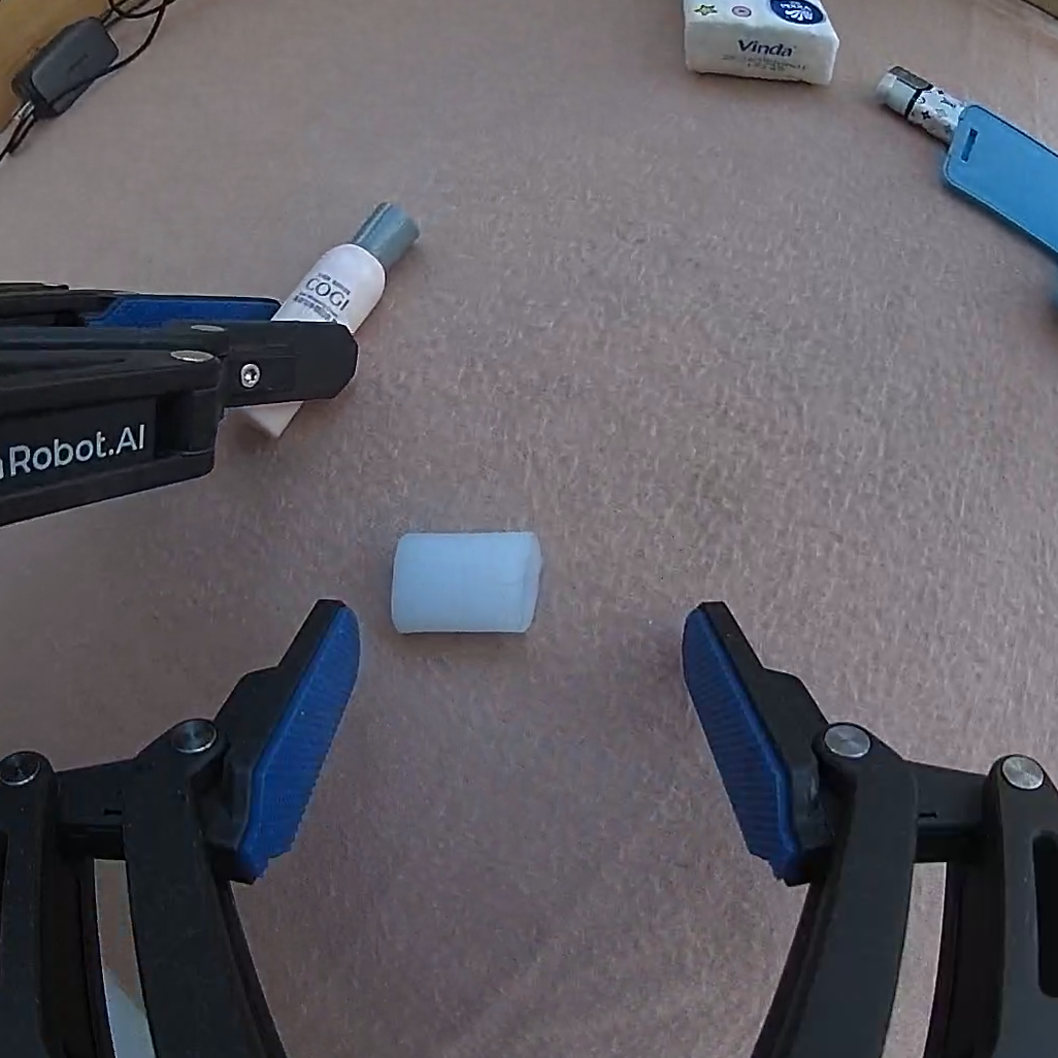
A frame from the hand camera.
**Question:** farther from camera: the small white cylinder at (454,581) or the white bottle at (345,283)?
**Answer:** The white bottle, it's more distant.

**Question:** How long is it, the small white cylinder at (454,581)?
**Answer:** It's about 3.1 centimeters long.

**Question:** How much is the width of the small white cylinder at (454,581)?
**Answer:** Best guess: 2.1 centimeters.

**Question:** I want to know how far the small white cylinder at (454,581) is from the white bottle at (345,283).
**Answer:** approx 8.4 centimeters

